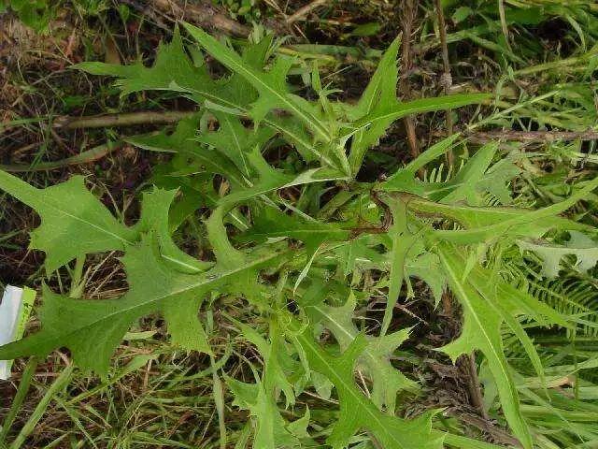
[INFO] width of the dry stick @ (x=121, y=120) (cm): 1.4
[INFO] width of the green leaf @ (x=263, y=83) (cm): 6.2
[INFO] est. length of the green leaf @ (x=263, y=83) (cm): 16.7
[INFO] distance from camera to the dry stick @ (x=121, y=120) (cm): 112.7
